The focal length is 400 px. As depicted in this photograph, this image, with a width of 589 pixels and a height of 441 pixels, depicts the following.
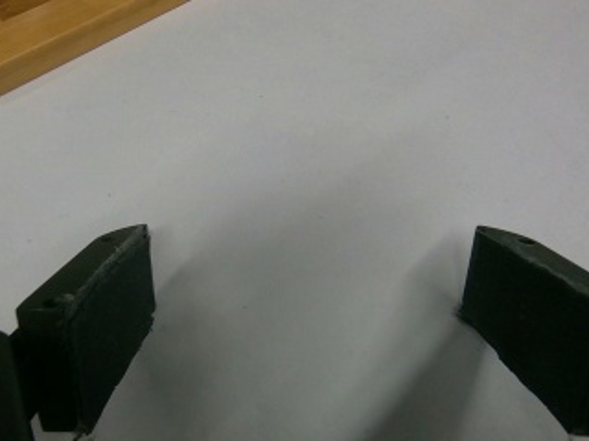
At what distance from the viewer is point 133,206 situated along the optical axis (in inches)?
4.52

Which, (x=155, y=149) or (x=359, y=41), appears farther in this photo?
(x=359, y=41)

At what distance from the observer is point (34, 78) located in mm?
135

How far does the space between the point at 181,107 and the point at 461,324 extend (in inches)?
4.26

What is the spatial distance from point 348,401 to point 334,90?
9.9 centimetres

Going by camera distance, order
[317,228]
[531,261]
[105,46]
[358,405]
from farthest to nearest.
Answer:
[105,46] → [317,228] → [358,405] → [531,261]

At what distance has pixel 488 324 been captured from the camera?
0.086m

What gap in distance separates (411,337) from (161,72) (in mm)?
120

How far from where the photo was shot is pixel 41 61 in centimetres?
13.3

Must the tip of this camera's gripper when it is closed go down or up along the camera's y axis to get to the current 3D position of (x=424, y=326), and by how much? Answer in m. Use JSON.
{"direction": "down", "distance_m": 0.021}

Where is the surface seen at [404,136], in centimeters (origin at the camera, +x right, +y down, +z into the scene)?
(3.6, -2.8, 13.3)

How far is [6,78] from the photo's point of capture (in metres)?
0.128

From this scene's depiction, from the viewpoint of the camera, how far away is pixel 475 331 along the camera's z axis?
10.5 cm

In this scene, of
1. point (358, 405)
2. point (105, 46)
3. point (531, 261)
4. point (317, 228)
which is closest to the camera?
point (531, 261)

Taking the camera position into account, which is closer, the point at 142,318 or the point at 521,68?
the point at 142,318

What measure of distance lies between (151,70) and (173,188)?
0.052m

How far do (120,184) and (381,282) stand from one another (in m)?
0.082

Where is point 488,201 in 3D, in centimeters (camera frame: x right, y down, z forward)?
(5.8, -0.6, 12.3)

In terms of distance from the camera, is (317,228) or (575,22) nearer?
(317,228)

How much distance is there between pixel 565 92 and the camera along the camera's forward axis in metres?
0.146

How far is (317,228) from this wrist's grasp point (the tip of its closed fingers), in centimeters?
0.5

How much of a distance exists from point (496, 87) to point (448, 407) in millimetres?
110

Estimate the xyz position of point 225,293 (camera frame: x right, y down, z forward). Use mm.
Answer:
(-18, 19, 105)

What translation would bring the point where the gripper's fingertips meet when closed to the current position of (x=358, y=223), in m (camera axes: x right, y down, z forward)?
(0.014, -0.006, 0.004)

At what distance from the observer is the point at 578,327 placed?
0.217 ft

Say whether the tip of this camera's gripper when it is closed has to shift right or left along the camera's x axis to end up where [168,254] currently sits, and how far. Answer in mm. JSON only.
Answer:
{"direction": "left", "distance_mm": 39}

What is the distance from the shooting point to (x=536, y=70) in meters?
0.150
